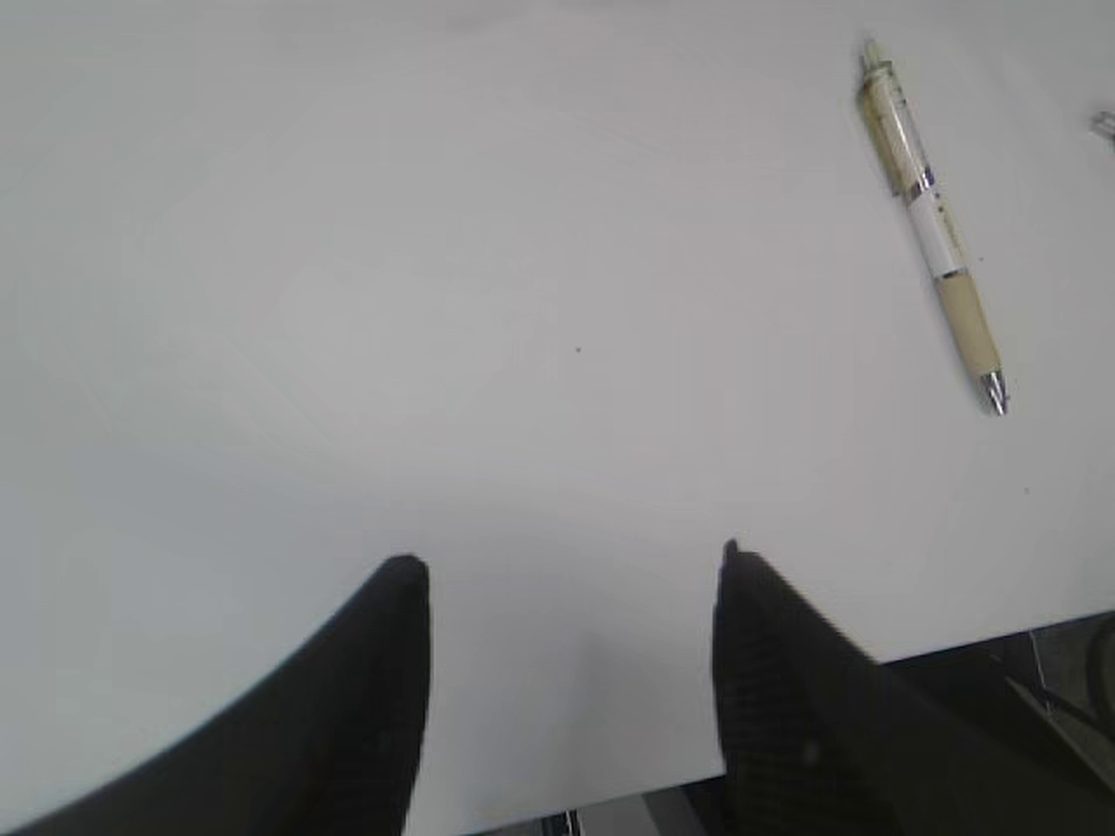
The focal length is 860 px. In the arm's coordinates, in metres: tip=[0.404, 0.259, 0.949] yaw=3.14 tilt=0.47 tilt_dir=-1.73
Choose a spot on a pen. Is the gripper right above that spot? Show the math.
Pen: at (884, 108)
Where the gripper would land: (526, 527)
Offset right in the image ≈ 0.131 m
Offset up in the image ≈ 0.155 m
Image right, in the arm's axes = (cos(yaw), sin(yaw)) = (cos(3.14), sin(3.14)) = (-1.000, 0.002)
Image up, in the arm's axes = (-sin(yaw), cos(yaw)) = (-0.002, -1.000)
Move = offset right * image right + offset up * image up = 0.131 * (-1.000, 0.002) + 0.155 * (-0.002, -1.000) = (-0.131, -0.155) m
New position = tip + move = (0.404, 0.259) + (-0.131, -0.155) = (0.273, 0.104) m
Distance to move = sqrt((-0.131)^2 + (-0.155)^2) = 0.203 m
Lined up (within 0.02 m)? 0.203 >= 0.02, so no
